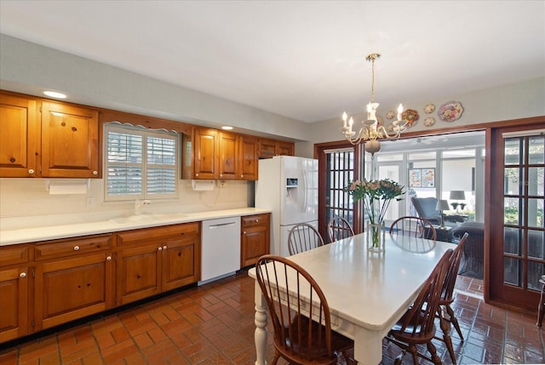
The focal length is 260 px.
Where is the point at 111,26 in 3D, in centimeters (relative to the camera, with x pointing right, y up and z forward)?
(-114, 110, 181)

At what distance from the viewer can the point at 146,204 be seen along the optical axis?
3.27m

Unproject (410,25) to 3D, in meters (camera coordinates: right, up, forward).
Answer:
(0.94, 1.08, 1.75)

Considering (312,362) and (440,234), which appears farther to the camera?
(440,234)

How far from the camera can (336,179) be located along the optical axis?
14.7ft

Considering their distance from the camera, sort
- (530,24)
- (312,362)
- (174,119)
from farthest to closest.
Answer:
(174,119)
(530,24)
(312,362)

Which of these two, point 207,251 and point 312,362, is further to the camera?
point 207,251

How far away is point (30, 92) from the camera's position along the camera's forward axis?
7.13 ft

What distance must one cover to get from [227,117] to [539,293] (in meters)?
4.01

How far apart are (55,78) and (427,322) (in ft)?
10.7

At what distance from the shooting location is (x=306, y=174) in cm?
423

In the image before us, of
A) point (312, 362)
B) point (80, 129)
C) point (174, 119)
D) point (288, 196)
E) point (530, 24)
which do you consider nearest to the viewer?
point (312, 362)

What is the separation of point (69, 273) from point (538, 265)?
464 centimetres

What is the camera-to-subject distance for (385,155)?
23.9 feet

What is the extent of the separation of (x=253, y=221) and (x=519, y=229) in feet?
10.4

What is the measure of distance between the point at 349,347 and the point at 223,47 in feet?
7.43

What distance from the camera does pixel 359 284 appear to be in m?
1.53

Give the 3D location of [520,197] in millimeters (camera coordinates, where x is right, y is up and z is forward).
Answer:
(2710, -167, 2789)

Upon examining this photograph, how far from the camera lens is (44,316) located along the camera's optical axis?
84.1 inches

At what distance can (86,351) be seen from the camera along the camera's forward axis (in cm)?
200

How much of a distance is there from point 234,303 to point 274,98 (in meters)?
2.51

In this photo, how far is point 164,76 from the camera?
2.66m

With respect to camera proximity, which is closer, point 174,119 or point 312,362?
point 312,362
